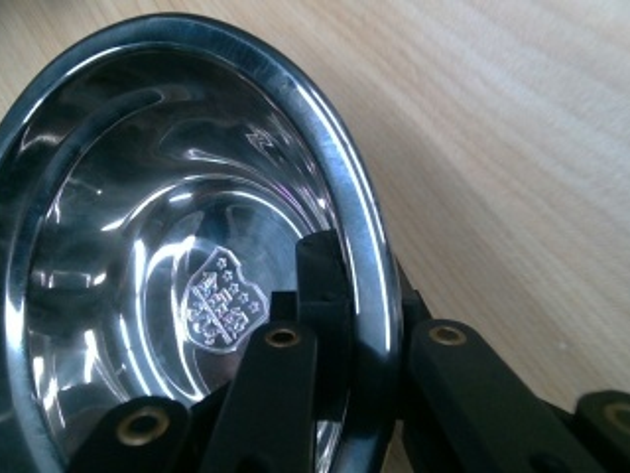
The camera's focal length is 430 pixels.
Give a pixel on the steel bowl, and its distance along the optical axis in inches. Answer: (132, 225), 6.7 inches
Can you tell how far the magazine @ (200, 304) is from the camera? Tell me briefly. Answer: I can't spot any magazine.
